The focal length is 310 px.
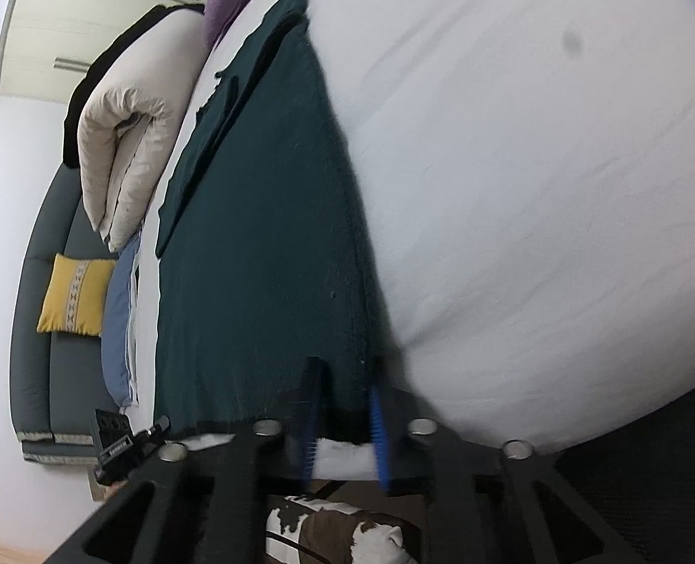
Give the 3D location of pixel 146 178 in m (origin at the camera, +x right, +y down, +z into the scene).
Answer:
(-0.710, -0.375, 0.903)

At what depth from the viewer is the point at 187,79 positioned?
74.6cm

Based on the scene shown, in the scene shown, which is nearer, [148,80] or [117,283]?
[148,80]

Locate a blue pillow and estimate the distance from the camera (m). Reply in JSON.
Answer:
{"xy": [120, 317], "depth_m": 1.074}

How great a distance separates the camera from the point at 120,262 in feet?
3.88

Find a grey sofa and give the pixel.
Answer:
(39, 342)

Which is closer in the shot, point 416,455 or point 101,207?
point 416,455

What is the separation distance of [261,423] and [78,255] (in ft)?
6.48

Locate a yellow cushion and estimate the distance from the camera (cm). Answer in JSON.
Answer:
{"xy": [74, 297], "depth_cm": 113.0}

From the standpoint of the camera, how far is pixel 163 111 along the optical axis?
69.4cm

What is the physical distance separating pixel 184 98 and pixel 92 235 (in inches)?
48.51

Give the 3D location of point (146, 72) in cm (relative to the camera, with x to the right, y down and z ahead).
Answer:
(-58.1, -62.1, 61.9)

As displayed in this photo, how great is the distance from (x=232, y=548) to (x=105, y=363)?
1.52 m

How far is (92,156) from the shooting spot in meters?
0.79

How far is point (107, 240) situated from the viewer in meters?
1.22

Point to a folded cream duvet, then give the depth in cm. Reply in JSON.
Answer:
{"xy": [125, 150], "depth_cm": 85.0}

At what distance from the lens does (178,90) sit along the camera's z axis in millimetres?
712

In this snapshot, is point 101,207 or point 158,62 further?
point 101,207

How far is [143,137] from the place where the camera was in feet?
2.60

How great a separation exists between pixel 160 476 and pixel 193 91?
1.04 metres

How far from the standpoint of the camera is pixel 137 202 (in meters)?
1.00
